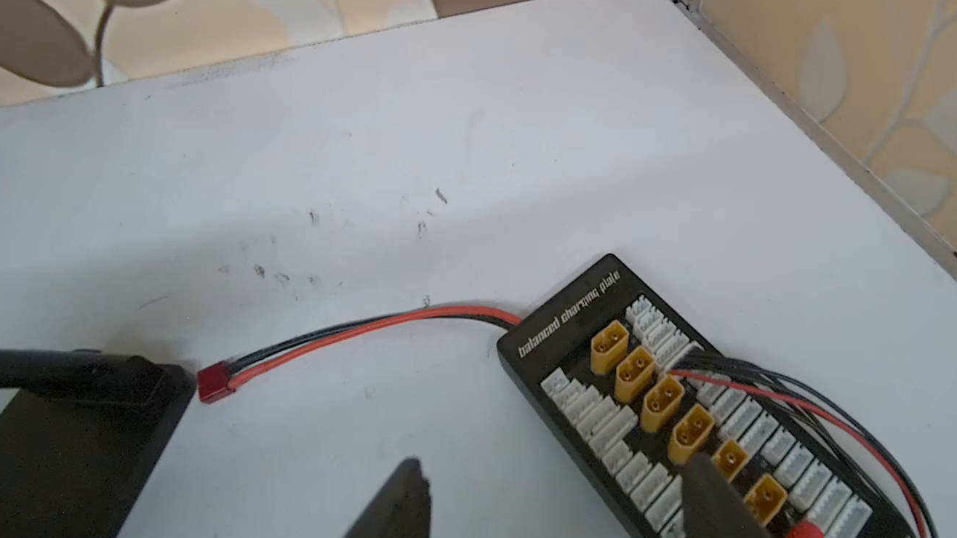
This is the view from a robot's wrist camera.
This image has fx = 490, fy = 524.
fingertips to the black charging board seen at (656, 422), forward component along the tool axis only? Use centimetres. Return JSON.
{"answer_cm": 6.3}
Please report the distance between the fingertips and the dark slab seen at (14, 482). Use centimetres. Return JSON.
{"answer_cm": 23.2}
Is the robot's tool lined up with the black charging board seen at (656, 422), allowing 4 cm of error? Return JSON.
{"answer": false}
